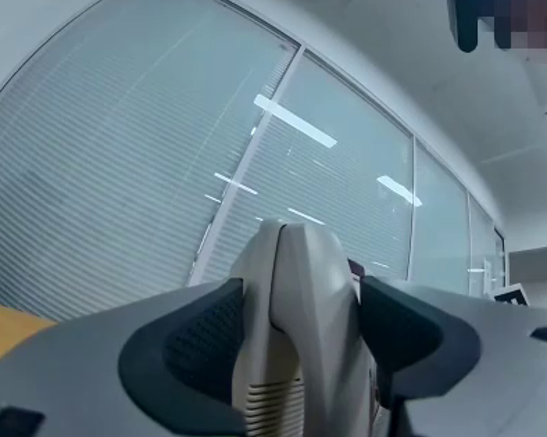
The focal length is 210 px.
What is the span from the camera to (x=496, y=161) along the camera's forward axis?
6.067 feet

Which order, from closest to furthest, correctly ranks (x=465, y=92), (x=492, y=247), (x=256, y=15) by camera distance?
(x=256, y=15), (x=465, y=92), (x=492, y=247)

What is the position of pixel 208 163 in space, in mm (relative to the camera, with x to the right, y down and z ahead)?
(-251, -207, 779)

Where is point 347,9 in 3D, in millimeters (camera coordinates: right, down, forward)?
(674, -2038, 1341)

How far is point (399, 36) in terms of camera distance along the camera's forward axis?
1407mm

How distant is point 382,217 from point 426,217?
1.702ft

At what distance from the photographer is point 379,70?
4.441 ft

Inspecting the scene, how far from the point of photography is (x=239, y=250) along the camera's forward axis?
79.0 cm

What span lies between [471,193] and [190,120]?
2737mm

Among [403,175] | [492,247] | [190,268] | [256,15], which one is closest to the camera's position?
[190,268]

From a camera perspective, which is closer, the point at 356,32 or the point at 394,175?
the point at 394,175

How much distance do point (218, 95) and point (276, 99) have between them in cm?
28.6

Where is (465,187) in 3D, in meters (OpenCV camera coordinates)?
(2.052, -0.250, 1.691)

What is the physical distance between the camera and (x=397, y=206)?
3.795 feet

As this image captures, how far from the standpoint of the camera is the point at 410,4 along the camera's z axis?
1.080m

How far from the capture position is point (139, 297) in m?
0.641

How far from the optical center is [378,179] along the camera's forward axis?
1.118 m

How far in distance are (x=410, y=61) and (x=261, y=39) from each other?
6.039 feet

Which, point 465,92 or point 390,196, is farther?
point 465,92

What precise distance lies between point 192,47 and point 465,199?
2648 mm

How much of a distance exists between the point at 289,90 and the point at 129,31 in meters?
0.865

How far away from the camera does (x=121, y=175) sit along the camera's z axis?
2.150 feet
